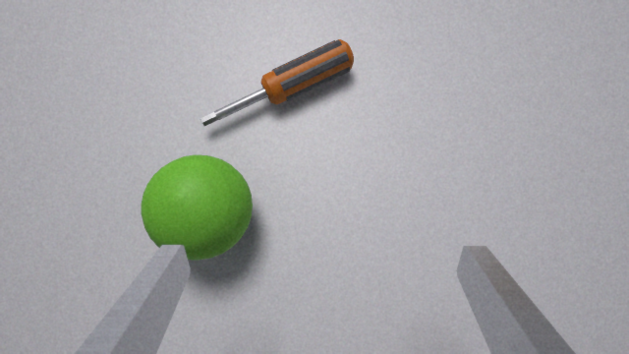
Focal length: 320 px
To grab the ball, do I steer left or right? Left.
Compute the distance along the gripper's forward axis from the finger tips to pixel (267, 143). [inches] Roughly 4.5 inches.
How far is the screwdriver from the fingertips, broken down into sideways, up-down and forward-back (inches)? 0.7 inches to the left, 1.4 inches up, 4.8 inches forward.
What is the remaining forward travel for the fingers to reach the ball (inches)? Roughly 1.5 inches.
What is the depth gap between the gripper fingertips and pixel (440, 304), along the approach direction only (inches)? Roughly 1.8 inches.
Which way and how far, horizontally and vertically, to line the fingers up with pixel (440, 304) (inches)? 2.8 inches to the right, 3.1 inches down.
Pixel (267, 143): left or right of the hand? Left.
Along the tool's pointing axis, how far past the tip is pixel (375, 97) (inches)? Roughly 5.3 inches.
